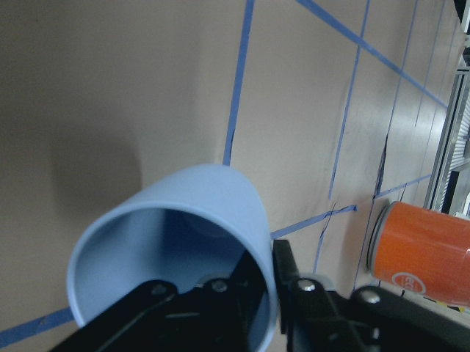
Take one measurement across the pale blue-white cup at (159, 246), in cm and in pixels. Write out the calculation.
Real span ≈ 7.5 cm
Edges: (81, 236), (272, 262)
Span in the image = √((272 − 81)² + (262 − 236)²) = 193 px
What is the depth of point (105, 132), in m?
0.193
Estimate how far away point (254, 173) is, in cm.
32.1
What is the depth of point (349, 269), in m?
0.660
